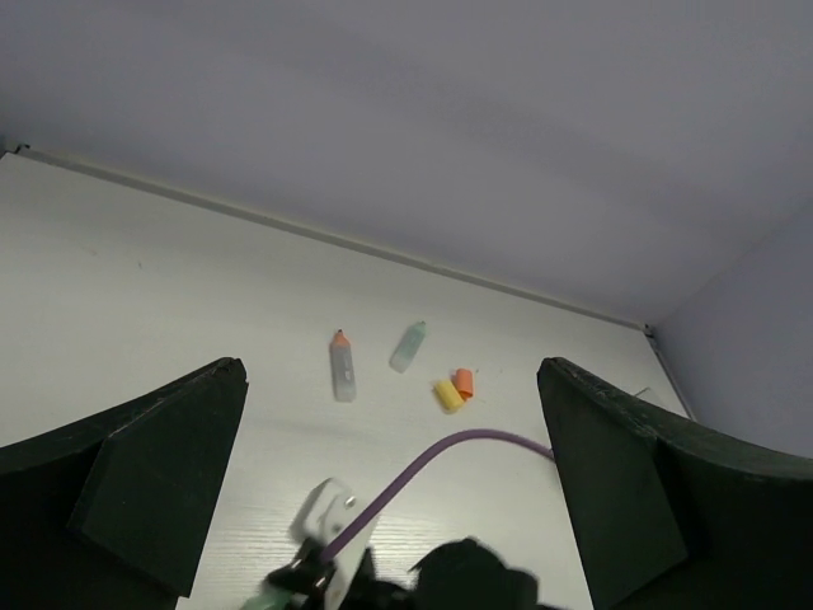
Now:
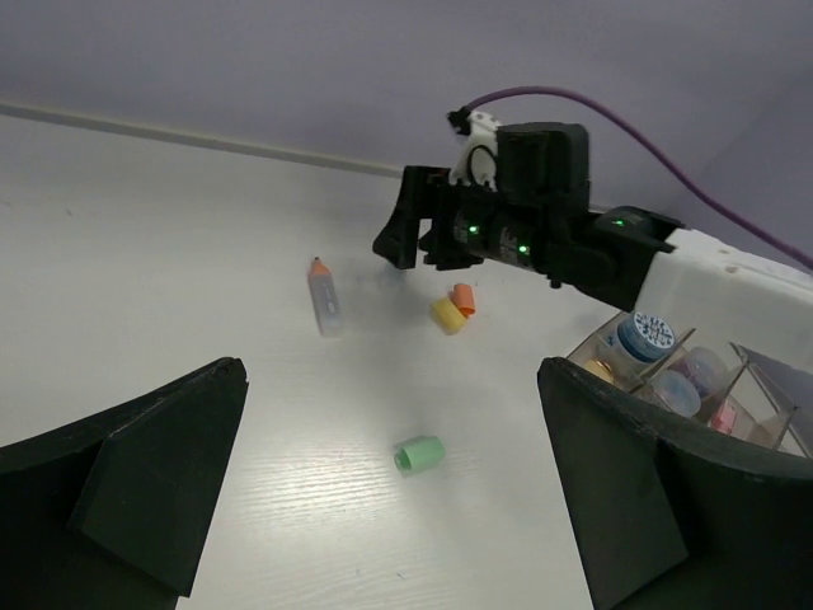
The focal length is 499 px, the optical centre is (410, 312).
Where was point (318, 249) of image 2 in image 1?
[341, 323]
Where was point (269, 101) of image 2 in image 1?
[319, 192]
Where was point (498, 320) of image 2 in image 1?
[493, 407]
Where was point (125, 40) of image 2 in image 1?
[212, 132]
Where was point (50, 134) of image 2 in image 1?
[135, 198]
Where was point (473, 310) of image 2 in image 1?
[471, 394]
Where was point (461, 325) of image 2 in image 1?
[459, 407]
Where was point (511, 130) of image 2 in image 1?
moved
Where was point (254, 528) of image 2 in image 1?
[255, 562]
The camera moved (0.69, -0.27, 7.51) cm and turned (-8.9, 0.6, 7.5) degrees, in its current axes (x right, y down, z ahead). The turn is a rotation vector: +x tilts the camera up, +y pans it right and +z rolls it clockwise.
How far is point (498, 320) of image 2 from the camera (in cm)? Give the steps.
Match in image 1: (493, 407)
Lens distortion: small
With the camera's turn undone = (493, 407) rotated by (8.9, -0.6, -7.5) degrees = (493, 317)
Shift in x = 493 - 498 = -5 px, too small to triangulate
Depth by eye ~ 62.3 cm
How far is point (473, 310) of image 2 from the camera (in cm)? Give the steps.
Match in image 1: (471, 394)
Lens distortion: small
With the camera's turn undone = (471, 394) rotated by (8.9, -0.6, -7.5) degrees = (470, 308)
Shift in x = 470 - 473 = -3 px, too small to triangulate
Depth by eye ~ 59.6 cm
